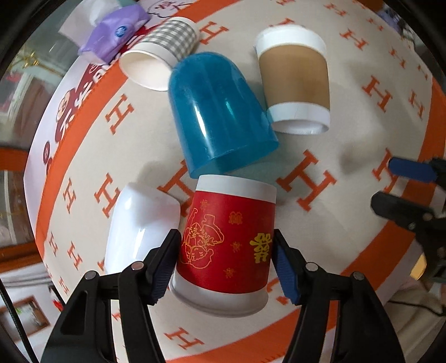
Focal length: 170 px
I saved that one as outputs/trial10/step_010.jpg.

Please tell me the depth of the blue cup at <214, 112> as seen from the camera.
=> 10.4 centimeters
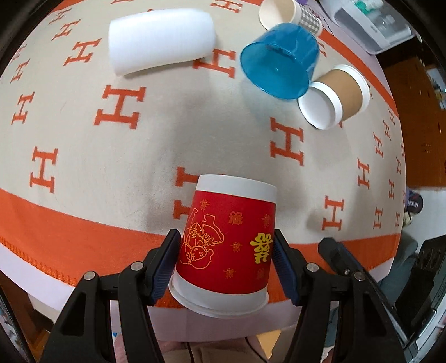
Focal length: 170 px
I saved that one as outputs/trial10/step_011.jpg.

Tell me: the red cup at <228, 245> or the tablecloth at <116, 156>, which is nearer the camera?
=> the red cup
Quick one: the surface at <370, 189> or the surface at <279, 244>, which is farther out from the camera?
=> the surface at <370, 189>
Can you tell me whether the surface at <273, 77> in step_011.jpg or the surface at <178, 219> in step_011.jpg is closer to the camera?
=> the surface at <178, 219> in step_011.jpg
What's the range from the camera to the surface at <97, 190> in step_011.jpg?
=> 12.2 centimeters
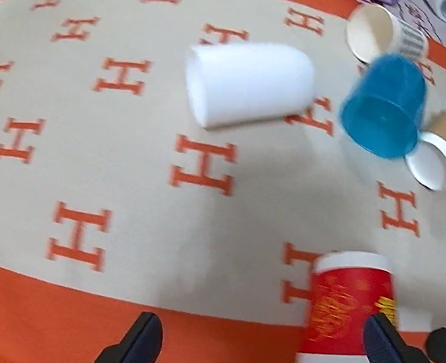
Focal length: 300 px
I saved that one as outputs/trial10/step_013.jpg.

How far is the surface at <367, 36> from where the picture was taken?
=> 29.4 centimeters
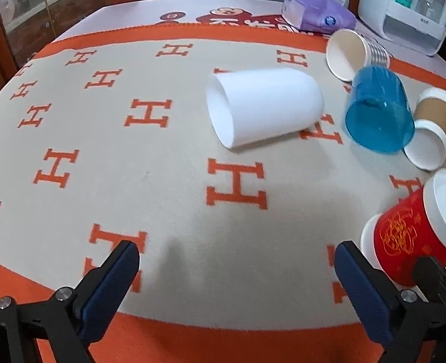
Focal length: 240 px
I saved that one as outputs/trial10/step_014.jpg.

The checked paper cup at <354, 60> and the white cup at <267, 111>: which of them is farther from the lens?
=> the checked paper cup
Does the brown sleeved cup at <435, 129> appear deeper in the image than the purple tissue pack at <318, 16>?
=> no
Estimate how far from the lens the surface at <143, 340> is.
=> 12.3 centimeters
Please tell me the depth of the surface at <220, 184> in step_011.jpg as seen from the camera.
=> 9.2 centimeters
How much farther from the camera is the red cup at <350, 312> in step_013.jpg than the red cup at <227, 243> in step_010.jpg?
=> 5.9 centimeters
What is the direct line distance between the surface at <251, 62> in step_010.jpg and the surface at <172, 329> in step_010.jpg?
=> 36.1 centimeters
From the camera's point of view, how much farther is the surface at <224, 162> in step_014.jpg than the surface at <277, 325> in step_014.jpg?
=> 7.2 centimeters
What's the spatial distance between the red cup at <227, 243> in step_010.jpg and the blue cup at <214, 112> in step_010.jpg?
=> 8.1 centimeters
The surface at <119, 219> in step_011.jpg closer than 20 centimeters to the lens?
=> yes
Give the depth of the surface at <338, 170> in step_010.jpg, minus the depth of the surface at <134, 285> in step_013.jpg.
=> -4.4 centimeters
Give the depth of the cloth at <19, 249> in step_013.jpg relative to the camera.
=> 18.6 centimeters
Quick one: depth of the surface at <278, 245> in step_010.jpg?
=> 9.6 centimeters
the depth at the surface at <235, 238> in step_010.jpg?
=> 8.5 centimeters
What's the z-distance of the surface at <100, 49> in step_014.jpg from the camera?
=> 34.1 centimeters
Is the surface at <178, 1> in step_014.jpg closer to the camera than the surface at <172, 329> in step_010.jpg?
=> no
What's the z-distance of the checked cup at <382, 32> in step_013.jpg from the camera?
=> 27.0 centimeters
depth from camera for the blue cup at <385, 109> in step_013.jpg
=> 21.1 centimeters
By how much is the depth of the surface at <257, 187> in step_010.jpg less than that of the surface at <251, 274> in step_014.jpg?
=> 6.0 centimeters
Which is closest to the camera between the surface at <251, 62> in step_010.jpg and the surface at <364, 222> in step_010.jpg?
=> the surface at <364, 222> in step_010.jpg
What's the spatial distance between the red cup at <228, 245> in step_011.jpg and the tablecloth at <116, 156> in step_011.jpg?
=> 11.8 centimeters
